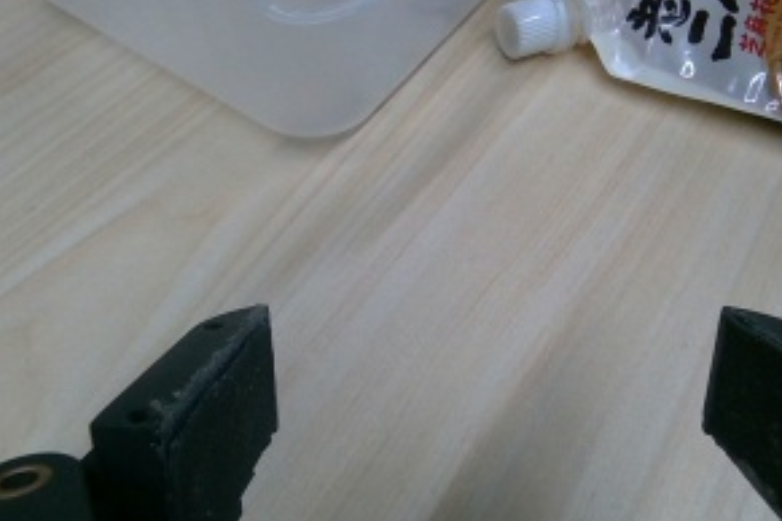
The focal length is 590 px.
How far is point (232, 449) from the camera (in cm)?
8.0
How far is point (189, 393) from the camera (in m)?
0.071
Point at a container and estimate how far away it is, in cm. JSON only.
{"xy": [299, 49], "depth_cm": 18.3}
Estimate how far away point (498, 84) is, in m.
0.194
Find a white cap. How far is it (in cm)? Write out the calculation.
Position in the image: (533, 20)
Edge pixels: (498, 44), (569, 12)
Apparent span = √((569 − 498)² + (44 − 12)²) = 78 px
Physical span ≈ 2.5 cm
Distance from the camera = focal length × physical span ÷ apparent span = 590 × 2.5 ÷ 78 = 18.9 cm
